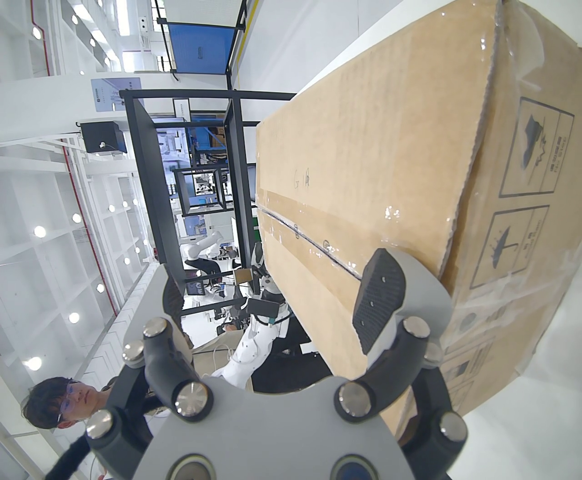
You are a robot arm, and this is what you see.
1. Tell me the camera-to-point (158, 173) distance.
0.897 m.
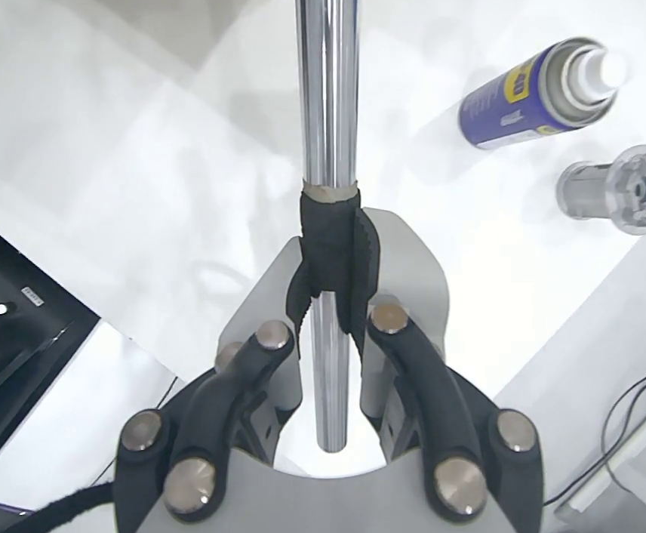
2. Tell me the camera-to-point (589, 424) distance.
1.043 m.
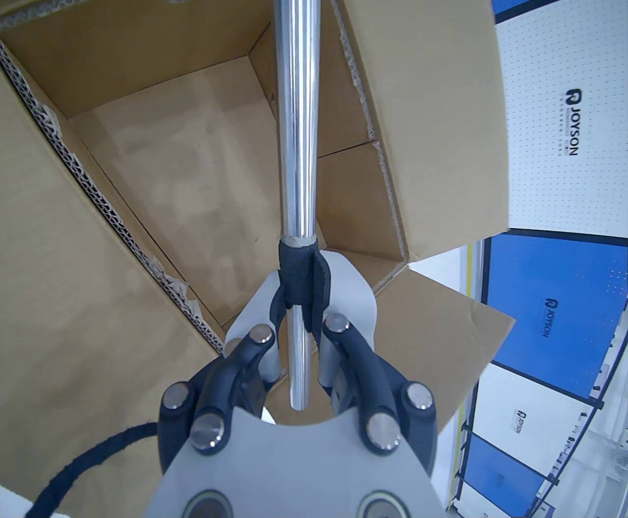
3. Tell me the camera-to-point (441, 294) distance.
0.267 m.
